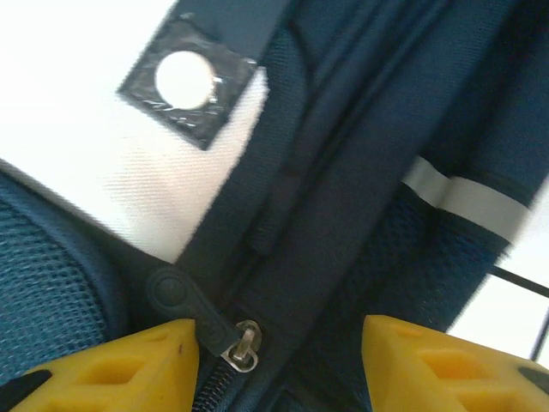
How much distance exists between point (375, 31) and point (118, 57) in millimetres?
68

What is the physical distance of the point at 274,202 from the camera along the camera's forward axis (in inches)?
3.69

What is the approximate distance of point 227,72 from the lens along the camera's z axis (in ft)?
0.288

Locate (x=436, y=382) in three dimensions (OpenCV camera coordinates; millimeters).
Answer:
(28, 30, 58)

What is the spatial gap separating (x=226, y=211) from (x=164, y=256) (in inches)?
0.79

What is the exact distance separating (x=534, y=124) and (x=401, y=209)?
43mm

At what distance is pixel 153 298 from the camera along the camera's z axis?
88 mm

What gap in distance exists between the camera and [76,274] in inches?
3.34

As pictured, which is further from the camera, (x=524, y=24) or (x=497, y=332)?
(x=497, y=332)

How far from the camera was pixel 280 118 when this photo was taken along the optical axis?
0.296 feet

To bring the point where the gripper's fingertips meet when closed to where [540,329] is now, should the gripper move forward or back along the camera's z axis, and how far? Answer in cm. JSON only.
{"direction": "forward", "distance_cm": 5.3}

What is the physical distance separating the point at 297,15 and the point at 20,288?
100 millimetres

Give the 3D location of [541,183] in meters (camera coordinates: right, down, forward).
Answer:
(0.077, -0.008, 0.096)

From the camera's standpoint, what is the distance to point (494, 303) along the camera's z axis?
0.472ft

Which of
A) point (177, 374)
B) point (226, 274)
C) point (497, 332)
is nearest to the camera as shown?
point (177, 374)

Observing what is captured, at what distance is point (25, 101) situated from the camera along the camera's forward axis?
0.272 feet

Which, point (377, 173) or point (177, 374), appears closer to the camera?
point (177, 374)

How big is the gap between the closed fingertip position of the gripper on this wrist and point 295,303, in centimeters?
1.0

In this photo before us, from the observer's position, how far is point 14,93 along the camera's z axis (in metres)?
0.082

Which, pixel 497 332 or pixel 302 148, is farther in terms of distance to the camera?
pixel 497 332

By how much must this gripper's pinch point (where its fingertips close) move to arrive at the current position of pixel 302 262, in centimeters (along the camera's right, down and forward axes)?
(0.6, -1.9, 0.5)

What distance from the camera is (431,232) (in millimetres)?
102

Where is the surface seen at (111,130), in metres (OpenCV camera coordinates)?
(-0.042, -0.020, 0.086)

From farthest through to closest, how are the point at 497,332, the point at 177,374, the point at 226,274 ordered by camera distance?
the point at 497,332 > the point at 226,274 > the point at 177,374

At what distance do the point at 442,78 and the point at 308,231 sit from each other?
0.059 meters

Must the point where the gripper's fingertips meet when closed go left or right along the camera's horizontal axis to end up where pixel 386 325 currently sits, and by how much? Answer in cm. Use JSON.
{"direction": "right", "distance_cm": 2.5}

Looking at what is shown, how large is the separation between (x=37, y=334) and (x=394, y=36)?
4.86 inches
